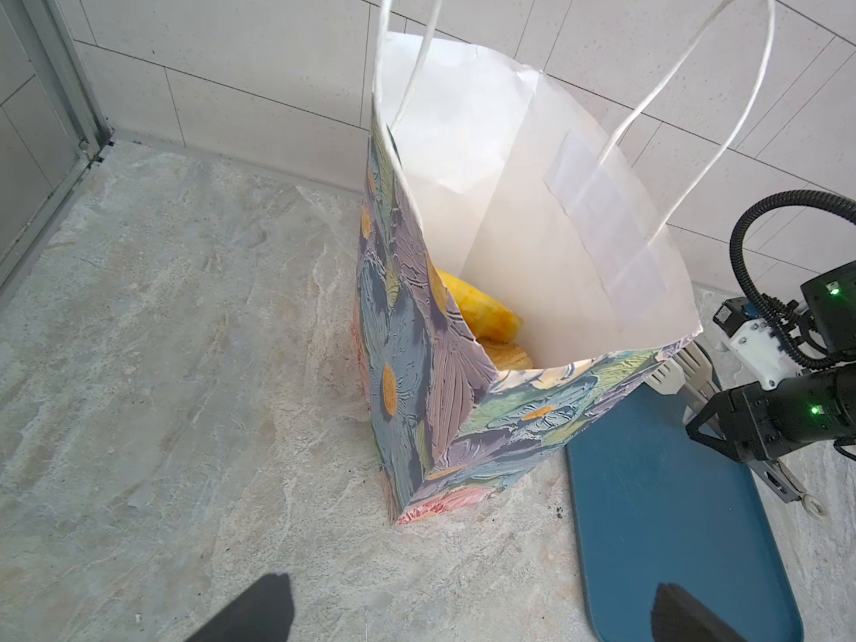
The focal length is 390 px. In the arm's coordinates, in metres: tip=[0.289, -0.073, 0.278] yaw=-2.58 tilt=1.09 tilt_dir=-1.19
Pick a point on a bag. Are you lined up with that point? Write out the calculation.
Bag: pixel (506, 194)
Going straight down, the gripper lands at: (357, 635)
Gap right in the picture ≈ 0.063 m
Gap up in the picture ≈ 0.294 m
Picture right, in the arm's axes = (cos(yaw), sin(yaw)) = (cos(-2.58), sin(-2.58)) = (-0.846, -0.533)
Picture up, in the arm's axes = (-sin(yaw), cos(yaw)) = (0.533, -0.846)
Move = gap right · picture right + gap up · picture up = 0.063 · (-0.846, -0.533) + 0.294 · (0.533, -0.846) = (0.103, -0.282) m
Goal = tip + move = (0.289, -0.073) + (0.103, -0.282) = (0.392, -0.355) m
Length of the move = √(0.103² + (-0.282)²) = 0.300 m
Lined up (within 0.02 m)? 0.300 ≥ 0.02, so no
